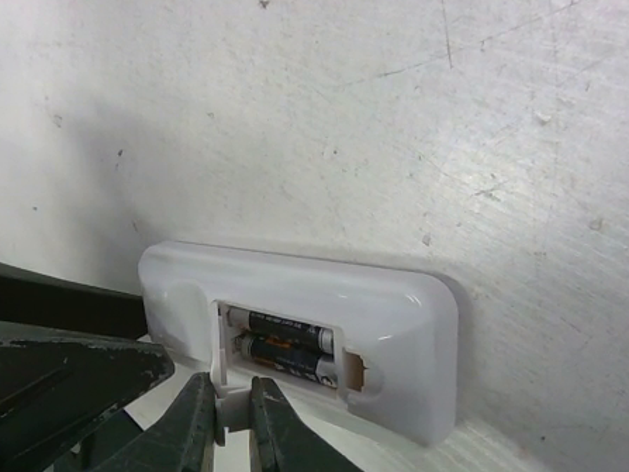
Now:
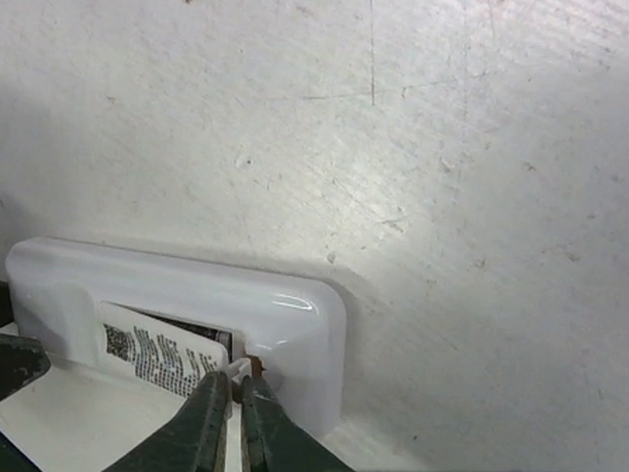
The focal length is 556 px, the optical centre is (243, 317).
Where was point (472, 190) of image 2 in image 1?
[575, 141]
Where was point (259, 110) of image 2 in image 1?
[339, 97]
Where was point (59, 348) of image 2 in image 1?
[183, 347]
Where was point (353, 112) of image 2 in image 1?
[431, 79]
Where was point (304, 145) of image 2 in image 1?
[386, 125]
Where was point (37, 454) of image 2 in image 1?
hidden
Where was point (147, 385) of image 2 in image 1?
hidden
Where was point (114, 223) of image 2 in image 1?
[224, 231]
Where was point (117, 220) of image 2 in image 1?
[226, 228]
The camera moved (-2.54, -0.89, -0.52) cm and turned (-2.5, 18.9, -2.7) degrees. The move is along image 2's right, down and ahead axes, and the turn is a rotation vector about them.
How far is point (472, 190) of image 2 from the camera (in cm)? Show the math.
In image 1: (575, 141)
Lens distortion: small
Without the rotation = (575, 141) rotated by (2.5, -18.9, 2.7) degrees = (370, 148)
Shift in x = 370 - 472 = -102 px
Pixels from centre = 370 - 243 = 127 px
Depth = (focal length * move right - pixels from centre * move ahead) / shift = (556 * (-2.54) - 127 * (-0.52)) / (-102) = (-1412.24 - (-66.04)) / (-102) = -1346.2 / (-102) = 13.2 cm
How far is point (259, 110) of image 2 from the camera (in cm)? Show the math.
In image 1: (339, 97)
Lens distortion: small
Without the rotation = (339, 97) rotated by (2.5, -18.9, 2.7) degrees = (165, 70)
Shift in x = 165 - 259 = -94 px
Pixels from centre = 165 - 243 = -78 px
Depth = (focal length * move right - pixels from centre * move ahead) / shift = (556 * (-2.54) - (-78) * (-0.52)) / (-94) = (-1412.24 - 40.56) / (-94) = -1452.8 / (-94) = 15.5 cm
